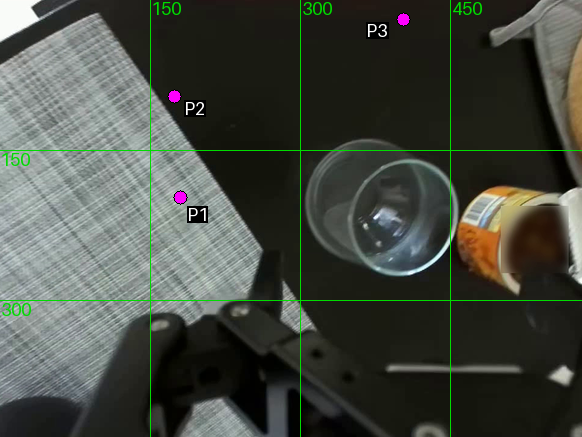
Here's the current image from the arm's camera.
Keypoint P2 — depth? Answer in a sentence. The z-distance from the camera to keypoint P2 is 12.9 inches.
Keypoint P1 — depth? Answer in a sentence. The estimated depth of keypoint P1 from the camera is 13.4 inches.
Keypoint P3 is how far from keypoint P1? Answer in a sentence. The estimated distance from keypoint P3 to keypoint P1 is 8.8 inches.
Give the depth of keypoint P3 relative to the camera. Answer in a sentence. Keypoint P3 has a depth from the camera of 13.7 inches.
